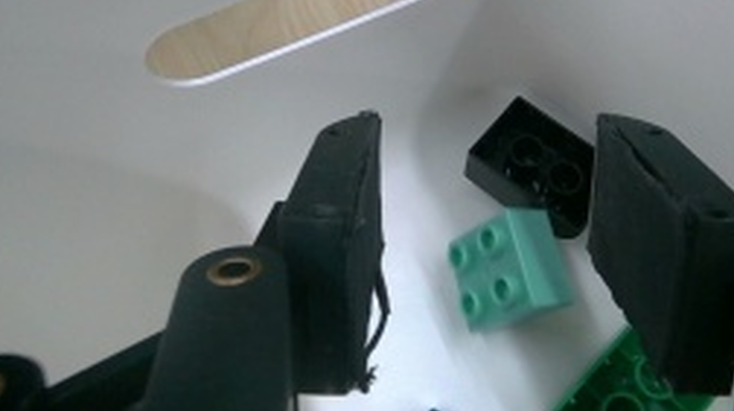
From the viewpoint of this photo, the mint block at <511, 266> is 7.7 in away.
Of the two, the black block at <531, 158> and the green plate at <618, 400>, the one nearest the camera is the green plate.
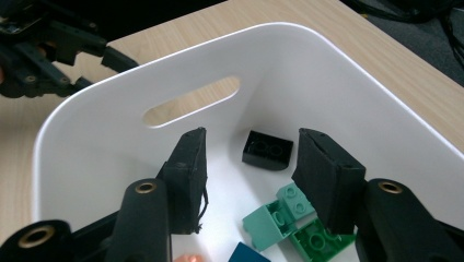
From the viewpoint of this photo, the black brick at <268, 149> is 9.7 in away.
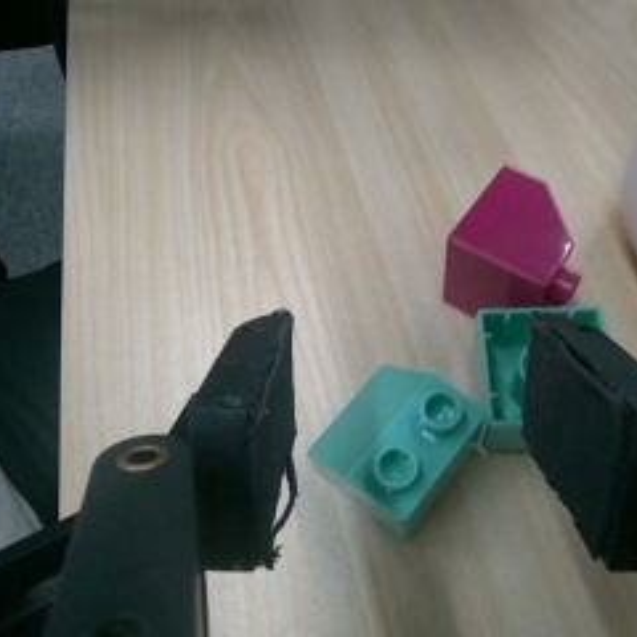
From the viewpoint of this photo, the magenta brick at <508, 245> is 5.9 in away.
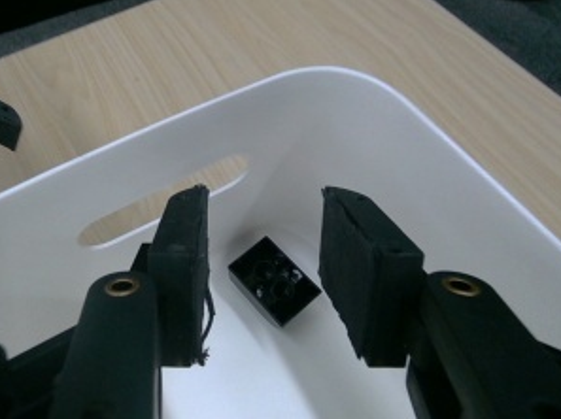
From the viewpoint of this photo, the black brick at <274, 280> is 9.2 in away.
